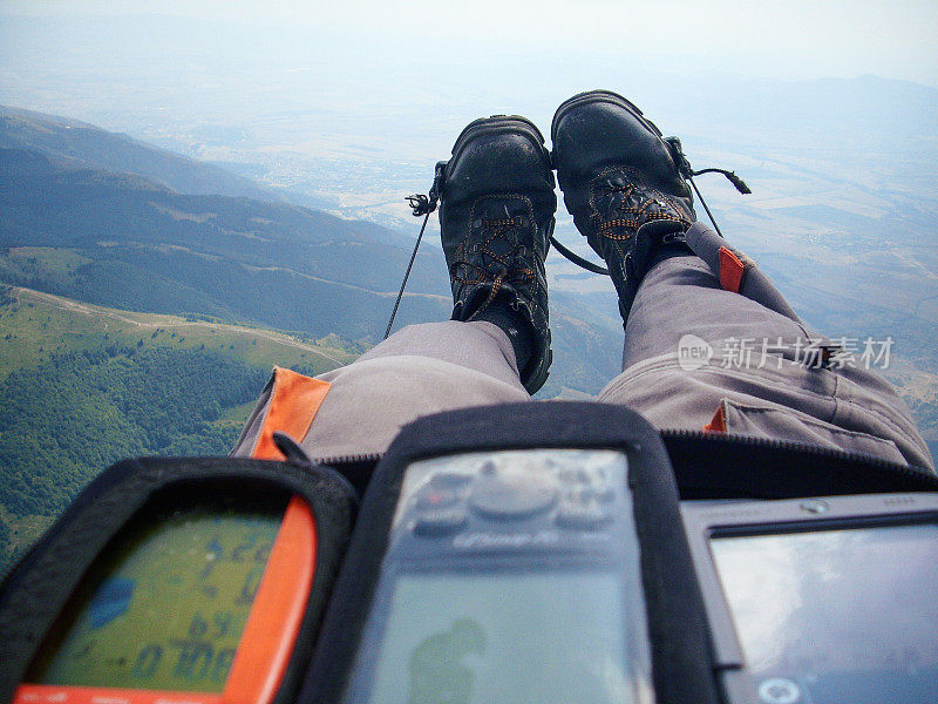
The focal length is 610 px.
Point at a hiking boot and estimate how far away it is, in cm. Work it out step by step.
Pixel: (501, 235)
Opposite edges: (487, 117), (529, 392)
Size in the image = √((529 - 487)² + (392 - 117)²) = 278 px
Physical size ≈ 25.5 cm
Distance from the camera = focal length × physical size / size in the image = 610 × 25.5 / 278 = 56.0 cm
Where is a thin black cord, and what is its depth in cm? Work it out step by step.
Pixel: (406, 276)
Opposite edges: (385, 338), (428, 212)
Size in the image = √((428 - 385)² + (338 - 212)²) = 133 px
Physical size ≈ 11.6 cm
Distance from the camera = focal length × physical size / size in the image = 610 × 11.6 / 133 = 53.2 cm
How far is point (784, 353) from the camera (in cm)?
28.0
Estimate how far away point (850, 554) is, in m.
0.171
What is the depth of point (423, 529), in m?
0.163
